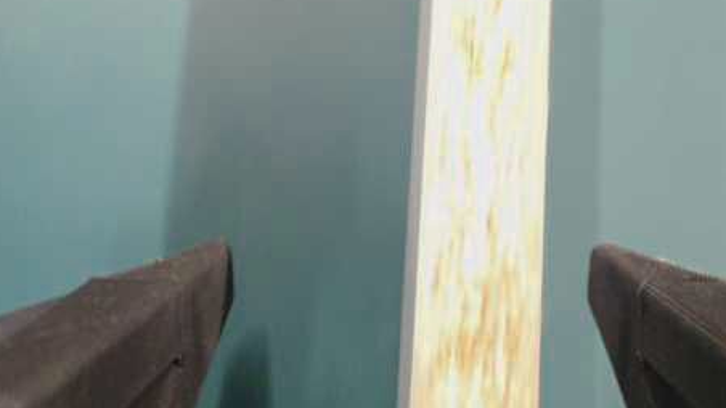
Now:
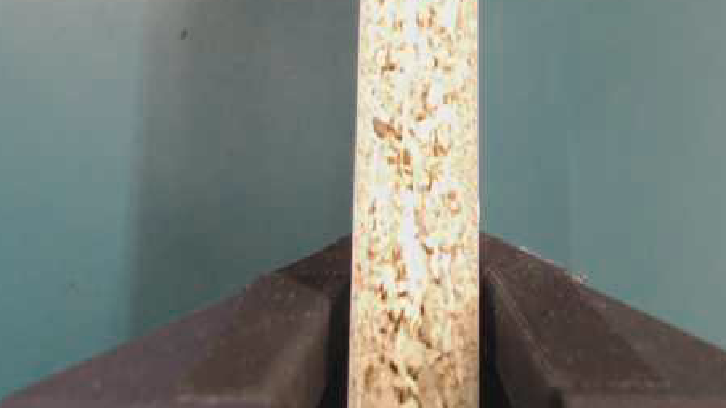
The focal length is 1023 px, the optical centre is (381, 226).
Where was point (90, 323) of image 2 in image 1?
[140, 232]
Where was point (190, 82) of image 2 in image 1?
[247, 6]
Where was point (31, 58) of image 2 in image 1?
out of view
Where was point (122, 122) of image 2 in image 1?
[179, 40]
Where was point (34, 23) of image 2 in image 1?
out of view
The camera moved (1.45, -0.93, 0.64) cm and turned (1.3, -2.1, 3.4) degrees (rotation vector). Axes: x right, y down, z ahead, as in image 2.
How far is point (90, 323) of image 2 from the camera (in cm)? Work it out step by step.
In image 1: (140, 232)
Lens distortion: small
Corrected for the turn = (140, 232) rotated by (-1.3, 2.1, -3.4) degrees = (181, 268)
Disparity in x = 181 − 90 = 91 px
Pixels from centre = 181 − 381 = -200 px
Depth = (focal length × move right − pixels from centre × move ahead) / disparity = (1023 × 1.45 − (-200) × 0.64) / 91 = (1483.35 − (-128)) / 91 = 1611.35 / 91 = 17.7 cm
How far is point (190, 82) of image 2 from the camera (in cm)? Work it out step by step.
In image 1: (247, 6)
Lens distortion: small
Corrected for the turn = (247, 6) rotated by (-1.3, 2.1, -3.4) degrees = (273, 38)
Disparity in x = 273 − 190 = 83 px
Pixels from centre = 273 − 381 = -108 px
Depth = (focal length × move right − pixels from centre × move ahead) / disparity = (1023 × 1.45 − (-108) × 0.64) / 83 = (1483.35 − (-69.12)) / 83 = 1552.47 / 83 = 18.7 cm
